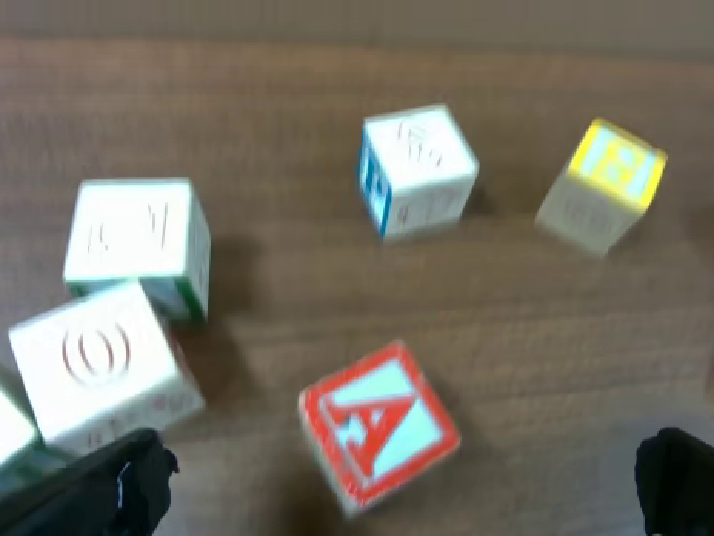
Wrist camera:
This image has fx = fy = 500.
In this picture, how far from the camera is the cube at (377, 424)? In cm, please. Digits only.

12.7

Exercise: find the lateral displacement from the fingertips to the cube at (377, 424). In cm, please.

left: 0.8

